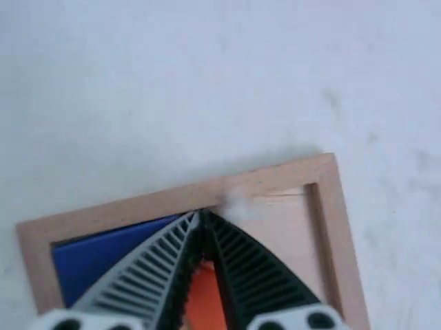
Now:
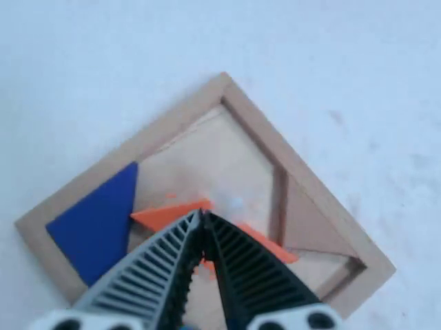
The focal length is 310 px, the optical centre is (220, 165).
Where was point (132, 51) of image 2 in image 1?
out of view
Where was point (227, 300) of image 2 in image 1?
on the gripper
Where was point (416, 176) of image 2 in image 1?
[422, 179]
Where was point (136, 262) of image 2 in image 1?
on the gripper
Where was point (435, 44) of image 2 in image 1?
out of view
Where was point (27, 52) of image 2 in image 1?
out of view
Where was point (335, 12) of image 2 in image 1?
out of view
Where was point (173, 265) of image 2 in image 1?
on the gripper
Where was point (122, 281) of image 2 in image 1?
on the gripper
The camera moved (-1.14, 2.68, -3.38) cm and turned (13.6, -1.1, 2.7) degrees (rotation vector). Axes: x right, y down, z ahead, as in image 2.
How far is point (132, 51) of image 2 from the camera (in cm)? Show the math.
Match in image 1: out of view, so can't triangulate
Depth ≈ 16.5 cm
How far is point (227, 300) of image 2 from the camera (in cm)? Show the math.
Match in image 1: it moves with the camera, so can't triangulate
Depth ≈ 9.0 cm
